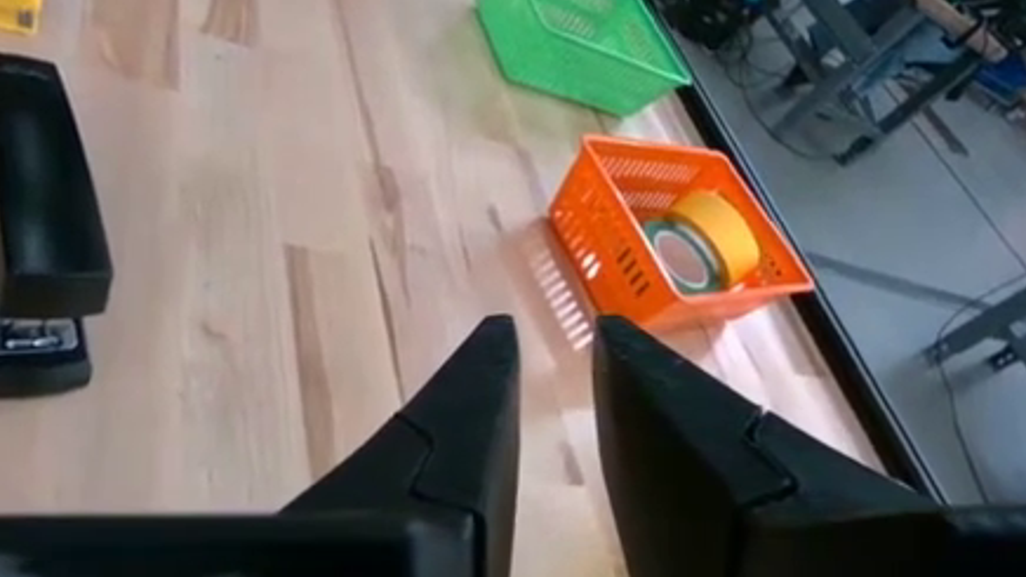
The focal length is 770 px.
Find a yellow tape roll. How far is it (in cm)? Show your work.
Location: (704, 210)
Edges: (689, 194), (749, 269)
Size in pixels = √((749 - 689)² + (269 - 194)²) = 96 px
True size ≈ 5.9 cm
Depth = focal length × true size / size in pixels = 770 × 5.9 / 96 = 47.3 cm
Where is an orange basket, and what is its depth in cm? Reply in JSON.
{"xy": [601, 227], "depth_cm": 42.2}
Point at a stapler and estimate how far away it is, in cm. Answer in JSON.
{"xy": [29, 231], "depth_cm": 21.6}
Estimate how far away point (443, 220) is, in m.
0.41
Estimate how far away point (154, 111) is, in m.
0.34
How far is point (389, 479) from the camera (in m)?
0.06
